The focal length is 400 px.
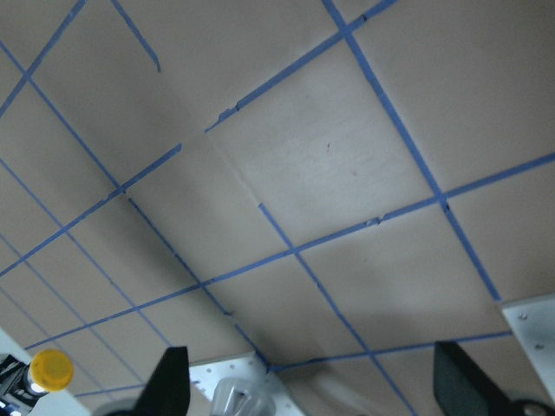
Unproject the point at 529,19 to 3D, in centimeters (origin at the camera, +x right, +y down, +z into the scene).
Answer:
(24.7, -18.6, 39.5)

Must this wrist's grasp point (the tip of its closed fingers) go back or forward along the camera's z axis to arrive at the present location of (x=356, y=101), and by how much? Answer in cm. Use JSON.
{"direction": "forward", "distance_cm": 34.0}

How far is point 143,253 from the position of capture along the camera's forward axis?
0.823m

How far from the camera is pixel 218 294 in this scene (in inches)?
31.61

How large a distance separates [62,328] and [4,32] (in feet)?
2.720

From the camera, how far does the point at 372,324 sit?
2.263ft

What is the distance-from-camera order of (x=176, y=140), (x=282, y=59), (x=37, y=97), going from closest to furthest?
(x=282, y=59), (x=176, y=140), (x=37, y=97)

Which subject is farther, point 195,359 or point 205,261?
point 195,359

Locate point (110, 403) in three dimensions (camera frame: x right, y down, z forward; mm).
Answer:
(-555, 643, 1321)

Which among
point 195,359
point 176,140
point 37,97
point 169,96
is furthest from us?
point 195,359

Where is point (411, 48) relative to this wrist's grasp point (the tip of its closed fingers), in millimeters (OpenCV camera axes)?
(135, -235, 287)

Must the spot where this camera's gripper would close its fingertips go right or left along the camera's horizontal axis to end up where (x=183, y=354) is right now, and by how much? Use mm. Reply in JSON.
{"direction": "left", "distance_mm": 46}

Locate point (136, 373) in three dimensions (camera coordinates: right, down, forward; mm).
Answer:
(-401, 466, 1131)

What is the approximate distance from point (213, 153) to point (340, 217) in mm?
217

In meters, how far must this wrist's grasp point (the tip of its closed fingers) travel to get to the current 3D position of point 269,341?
0.699

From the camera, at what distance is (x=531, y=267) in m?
0.529

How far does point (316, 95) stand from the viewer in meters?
0.515

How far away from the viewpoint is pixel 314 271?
0.676 m

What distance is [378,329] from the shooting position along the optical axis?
690 millimetres

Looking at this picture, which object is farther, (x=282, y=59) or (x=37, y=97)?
(x=37, y=97)

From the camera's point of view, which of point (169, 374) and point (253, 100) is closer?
point (169, 374)

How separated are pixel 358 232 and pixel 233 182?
0.209 meters

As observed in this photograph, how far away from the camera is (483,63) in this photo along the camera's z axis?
16.92 inches

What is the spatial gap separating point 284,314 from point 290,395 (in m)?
0.253

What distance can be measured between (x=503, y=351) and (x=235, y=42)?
0.596 metres

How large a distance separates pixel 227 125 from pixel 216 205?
0.151 m

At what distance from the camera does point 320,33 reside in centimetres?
47.4
